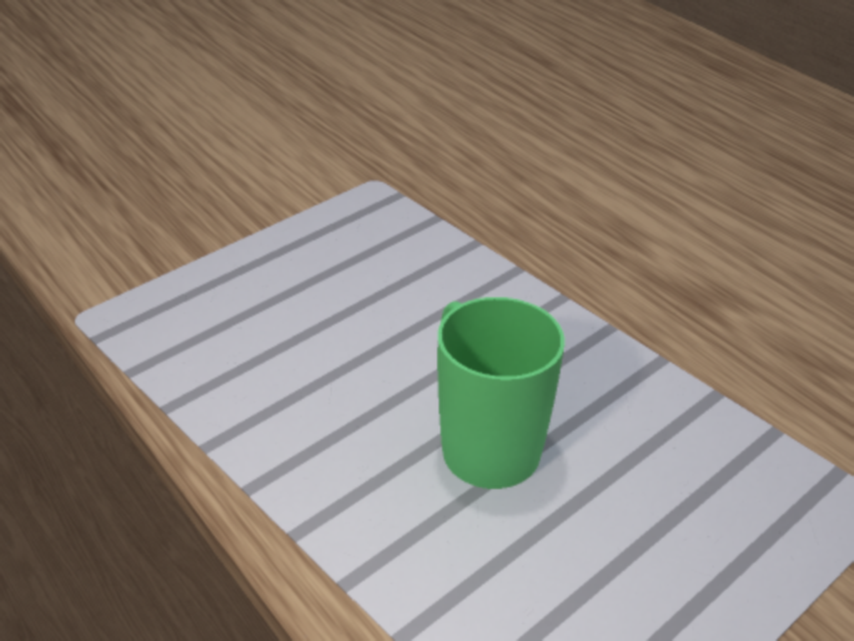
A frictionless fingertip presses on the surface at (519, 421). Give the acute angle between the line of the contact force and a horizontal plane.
3 degrees.
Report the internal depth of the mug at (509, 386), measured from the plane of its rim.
4.4 inches.
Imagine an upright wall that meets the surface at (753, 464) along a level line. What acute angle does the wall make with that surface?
90 degrees.
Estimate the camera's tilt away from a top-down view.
50 degrees.
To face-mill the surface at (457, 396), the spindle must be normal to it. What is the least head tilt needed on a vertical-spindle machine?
88 degrees.
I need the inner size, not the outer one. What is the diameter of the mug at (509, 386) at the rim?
3.3 inches.
